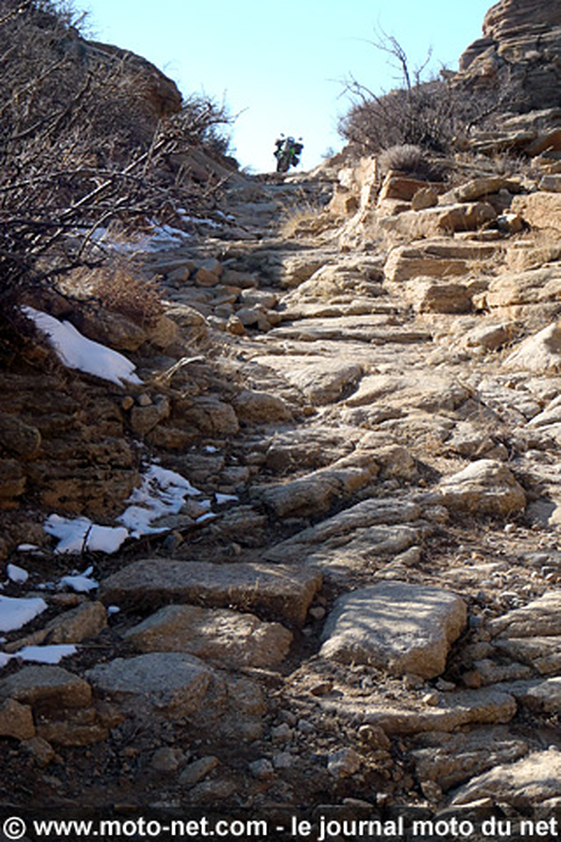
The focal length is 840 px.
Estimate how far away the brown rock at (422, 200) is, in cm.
1046.1
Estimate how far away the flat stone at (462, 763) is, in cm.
262.7
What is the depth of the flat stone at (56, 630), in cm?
320.7
